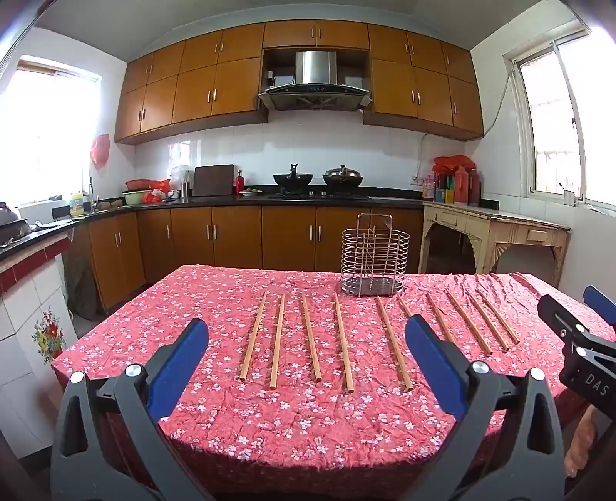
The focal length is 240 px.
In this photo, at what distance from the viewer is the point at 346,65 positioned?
68.80 inches

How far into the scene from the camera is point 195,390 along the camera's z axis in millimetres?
223

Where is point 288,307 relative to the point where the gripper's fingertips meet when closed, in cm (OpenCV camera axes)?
(-3.5, 7.5, 31.5)

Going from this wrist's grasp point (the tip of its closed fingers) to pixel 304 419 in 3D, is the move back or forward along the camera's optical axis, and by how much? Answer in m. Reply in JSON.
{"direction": "forward", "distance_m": 0.071}

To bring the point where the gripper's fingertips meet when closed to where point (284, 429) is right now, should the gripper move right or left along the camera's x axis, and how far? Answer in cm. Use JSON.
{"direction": "left", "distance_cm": 2.2}

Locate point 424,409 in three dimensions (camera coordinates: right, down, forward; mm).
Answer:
(133, 180, 201)

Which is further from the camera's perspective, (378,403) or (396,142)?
(396,142)

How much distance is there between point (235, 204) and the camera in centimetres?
159.4

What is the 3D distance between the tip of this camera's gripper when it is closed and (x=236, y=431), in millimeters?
167

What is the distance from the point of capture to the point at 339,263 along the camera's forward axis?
168.5 cm

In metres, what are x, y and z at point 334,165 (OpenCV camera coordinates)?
(0.243, -0.768, 2.044)

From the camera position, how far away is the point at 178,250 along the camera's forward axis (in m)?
1.696

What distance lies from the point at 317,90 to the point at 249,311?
1687mm

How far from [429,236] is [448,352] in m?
1.634

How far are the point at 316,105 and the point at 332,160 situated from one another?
527 mm

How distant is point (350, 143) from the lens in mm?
1991

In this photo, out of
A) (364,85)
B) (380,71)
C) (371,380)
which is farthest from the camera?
(364,85)

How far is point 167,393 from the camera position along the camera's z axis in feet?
0.214

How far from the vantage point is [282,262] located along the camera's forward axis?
5.571ft

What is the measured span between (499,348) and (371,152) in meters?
2.049

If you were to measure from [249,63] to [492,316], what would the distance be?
219.5 centimetres

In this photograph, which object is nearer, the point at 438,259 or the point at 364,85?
the point at 438,259

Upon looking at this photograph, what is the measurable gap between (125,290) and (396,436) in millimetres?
2051

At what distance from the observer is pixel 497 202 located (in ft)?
4.934

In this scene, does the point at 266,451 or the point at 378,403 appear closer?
the point at 266,451

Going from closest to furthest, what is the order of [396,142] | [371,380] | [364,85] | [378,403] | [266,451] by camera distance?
[266,451], [378,403], [371,380], [364,85], [396,142]

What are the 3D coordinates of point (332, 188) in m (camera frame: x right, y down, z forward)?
(0.199, -0.484, 1.817)
